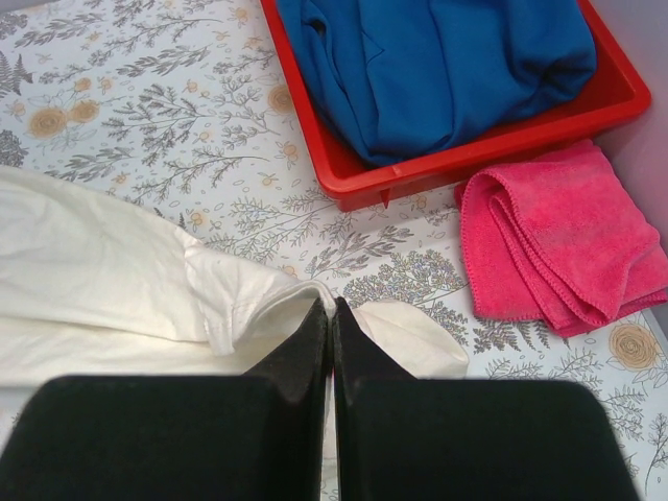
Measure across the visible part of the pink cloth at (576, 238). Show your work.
True size: about 16.8 cm
Opposite edges: (466, 269), (644, 219)
Size in pixels = sqrt((644 - 466)^2 + (269 - 219)^2) = 185 px
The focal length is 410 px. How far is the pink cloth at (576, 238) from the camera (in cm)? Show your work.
Depth = focal length * true size / size in pixels = 410 * 16.8 / 185 = 37.2 cm
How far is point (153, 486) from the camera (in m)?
0.029
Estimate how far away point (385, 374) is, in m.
0.080
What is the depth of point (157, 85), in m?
0.455
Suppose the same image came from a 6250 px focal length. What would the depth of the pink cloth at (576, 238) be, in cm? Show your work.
Depth = focal length * true size / size in pixels = 6250 * 16.8 / 185 = 567.6 cm
